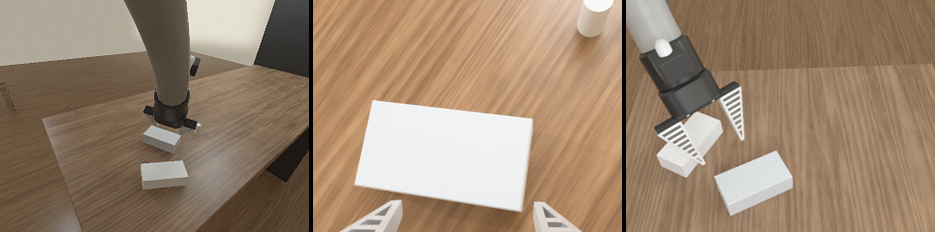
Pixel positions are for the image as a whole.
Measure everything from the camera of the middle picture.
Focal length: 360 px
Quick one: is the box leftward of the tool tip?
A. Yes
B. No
A.
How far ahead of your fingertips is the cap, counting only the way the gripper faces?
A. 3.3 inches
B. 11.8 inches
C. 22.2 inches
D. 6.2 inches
A.
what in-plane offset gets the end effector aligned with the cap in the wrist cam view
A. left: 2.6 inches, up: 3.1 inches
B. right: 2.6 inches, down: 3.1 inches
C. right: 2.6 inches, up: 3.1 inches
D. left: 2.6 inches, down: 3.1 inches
C.
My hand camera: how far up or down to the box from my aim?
Up: 0.1 inches.
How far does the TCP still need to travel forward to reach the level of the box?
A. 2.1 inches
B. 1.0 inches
A.
